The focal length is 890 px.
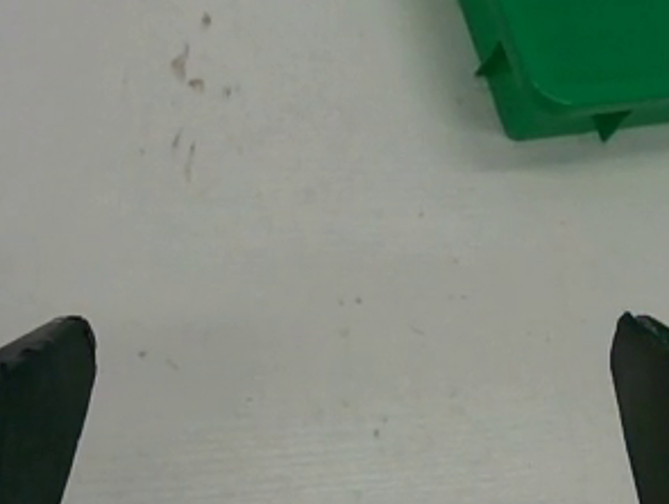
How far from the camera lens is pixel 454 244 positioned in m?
0.420

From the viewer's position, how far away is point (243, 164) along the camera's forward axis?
0.414 meters

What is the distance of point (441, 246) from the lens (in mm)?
418

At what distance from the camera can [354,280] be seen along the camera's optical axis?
403 mm

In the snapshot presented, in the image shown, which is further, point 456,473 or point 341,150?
point 341,150

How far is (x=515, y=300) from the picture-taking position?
0.416 meters

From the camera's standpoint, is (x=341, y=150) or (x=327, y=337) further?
(x=341, y=150)

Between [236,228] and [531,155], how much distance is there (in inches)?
6.21

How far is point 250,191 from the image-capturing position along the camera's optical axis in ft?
1.343

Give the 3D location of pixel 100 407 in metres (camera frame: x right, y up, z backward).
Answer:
(-0.091, -0.060, -0.360)

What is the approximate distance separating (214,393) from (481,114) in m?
0.197

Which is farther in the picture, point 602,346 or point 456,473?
point 602,346

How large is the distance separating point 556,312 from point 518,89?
0.109 metres

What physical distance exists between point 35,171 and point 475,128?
211mm

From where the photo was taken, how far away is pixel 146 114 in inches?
16.25

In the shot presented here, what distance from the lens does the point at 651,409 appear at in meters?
0.128

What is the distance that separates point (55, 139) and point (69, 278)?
0.216 ft

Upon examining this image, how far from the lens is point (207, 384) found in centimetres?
37.1

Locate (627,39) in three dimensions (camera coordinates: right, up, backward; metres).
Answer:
(0.169, 0.122, -0.492)

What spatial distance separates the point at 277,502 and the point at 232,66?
204mm

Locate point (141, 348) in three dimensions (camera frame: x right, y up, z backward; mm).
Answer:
(-78, -39, -372)
